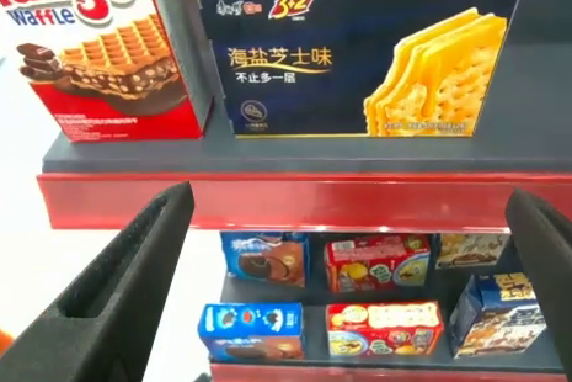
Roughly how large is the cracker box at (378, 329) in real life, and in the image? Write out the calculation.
Physical span ≈ 15.5 cm
Opposite edges: (329, 331), (443, 327)
Apparent span = √((443 - 329)² + (331 - 327)²) = 114 px
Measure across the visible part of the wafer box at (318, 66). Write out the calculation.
Physical span ≈ 15.4 cm
Opposite edges: (217, 66), (495, 66)
Apparent span = 495 - 217 = 278 px
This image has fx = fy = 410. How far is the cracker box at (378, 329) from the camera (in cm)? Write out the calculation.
Distance = focal length × physical span / apparent span = 410 × 15.5 / 114 = 55.7 cm
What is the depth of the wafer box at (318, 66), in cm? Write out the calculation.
Distance = focal length × physical span / apparent span = 410 × 15.4 / 278 = 22.7 cm
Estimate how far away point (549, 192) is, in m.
0.254
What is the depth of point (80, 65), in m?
0.233
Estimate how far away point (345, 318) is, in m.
0.561
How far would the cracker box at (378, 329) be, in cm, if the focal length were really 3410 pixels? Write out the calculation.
Distance = focal length × physical span / apparent span = 3410 × 15.5 / 114 = 463.6 cm
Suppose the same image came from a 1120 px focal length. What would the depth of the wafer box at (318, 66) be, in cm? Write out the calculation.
Distance = focal length × physical span / apparent span = 1120 × 15.4 / 278 = 62.0 cm
